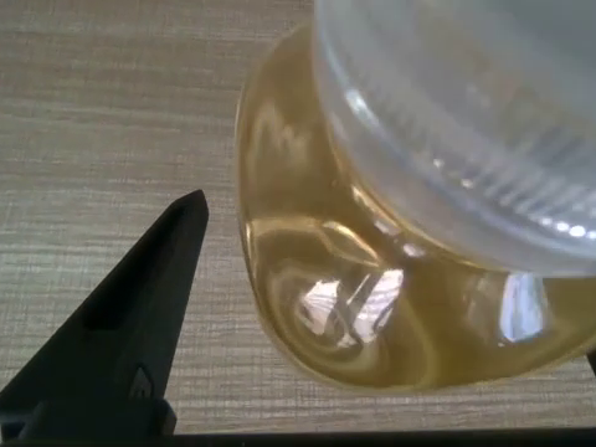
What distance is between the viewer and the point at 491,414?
0.173m

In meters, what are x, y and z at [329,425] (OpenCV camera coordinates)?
(0.014, 0.085, 0.169)

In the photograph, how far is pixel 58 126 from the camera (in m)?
0.197

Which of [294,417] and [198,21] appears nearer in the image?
[294,417]

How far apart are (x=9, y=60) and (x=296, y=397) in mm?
210

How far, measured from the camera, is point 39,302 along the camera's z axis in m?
0.173

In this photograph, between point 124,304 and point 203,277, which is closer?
point 124,304

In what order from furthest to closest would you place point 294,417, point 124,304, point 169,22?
point 169,22 → point 294,417 → point 124,304

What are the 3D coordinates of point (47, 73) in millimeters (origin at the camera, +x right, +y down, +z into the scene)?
(-121, -73, 206)

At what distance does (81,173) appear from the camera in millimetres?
190

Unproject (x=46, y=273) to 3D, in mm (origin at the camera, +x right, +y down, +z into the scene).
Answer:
(-104, 21, 177)

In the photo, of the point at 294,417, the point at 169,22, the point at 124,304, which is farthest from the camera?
the point at 169,22

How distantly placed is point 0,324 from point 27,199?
53mm

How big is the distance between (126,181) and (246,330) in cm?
8.7

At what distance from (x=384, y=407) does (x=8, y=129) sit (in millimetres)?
211

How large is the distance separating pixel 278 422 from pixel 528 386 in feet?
0.374

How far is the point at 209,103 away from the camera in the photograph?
209 mm

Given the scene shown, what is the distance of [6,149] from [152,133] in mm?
63

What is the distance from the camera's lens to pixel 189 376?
16.9 cm

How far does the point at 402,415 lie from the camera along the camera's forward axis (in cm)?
17.2

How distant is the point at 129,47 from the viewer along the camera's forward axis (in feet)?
0.697

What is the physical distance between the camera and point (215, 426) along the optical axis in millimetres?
165
